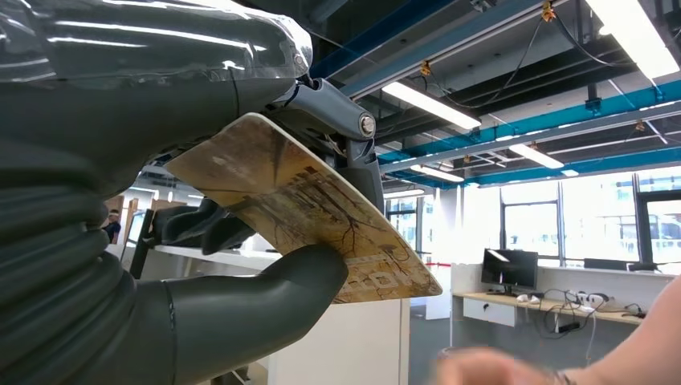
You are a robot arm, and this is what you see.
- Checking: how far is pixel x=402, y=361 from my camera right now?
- about 48.7 centimetres
